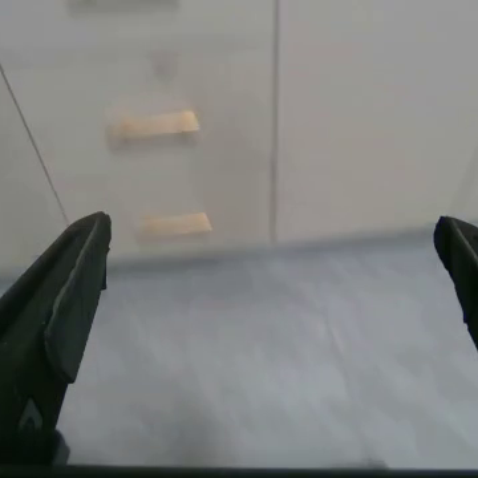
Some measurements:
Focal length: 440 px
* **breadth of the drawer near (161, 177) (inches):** 15.5
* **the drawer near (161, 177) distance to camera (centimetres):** 80.2
